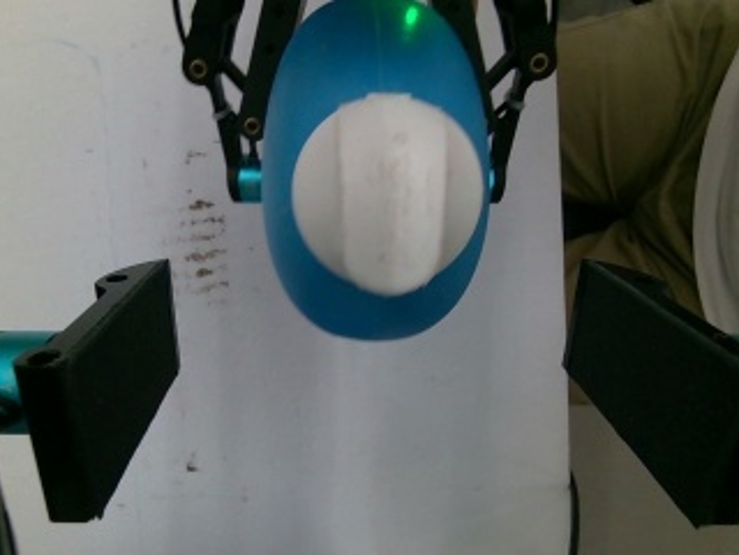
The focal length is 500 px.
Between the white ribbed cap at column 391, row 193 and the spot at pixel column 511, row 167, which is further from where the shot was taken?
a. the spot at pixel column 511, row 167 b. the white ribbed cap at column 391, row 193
a
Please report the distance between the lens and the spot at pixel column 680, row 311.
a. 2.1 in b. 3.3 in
b
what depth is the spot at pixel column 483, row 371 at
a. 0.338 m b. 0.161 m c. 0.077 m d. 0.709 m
a
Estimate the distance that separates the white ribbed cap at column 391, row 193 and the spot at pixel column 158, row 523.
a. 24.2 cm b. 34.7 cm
b
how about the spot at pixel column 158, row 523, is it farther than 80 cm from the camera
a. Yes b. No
b
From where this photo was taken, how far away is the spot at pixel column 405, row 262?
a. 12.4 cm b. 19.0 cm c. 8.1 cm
c
